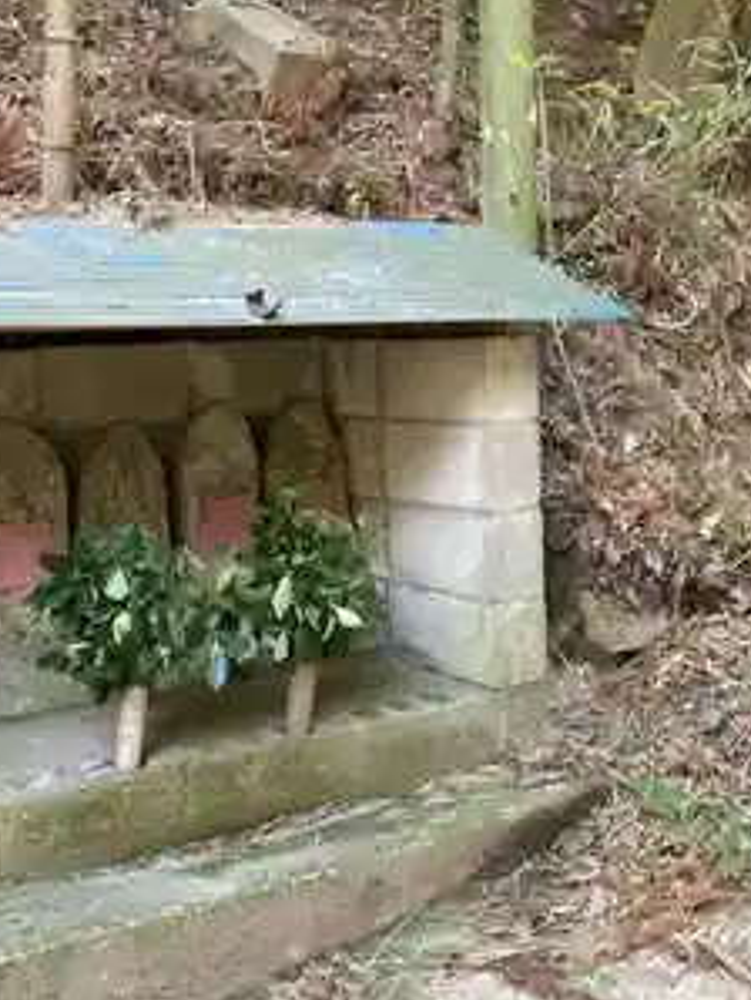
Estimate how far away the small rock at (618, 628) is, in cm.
468.0
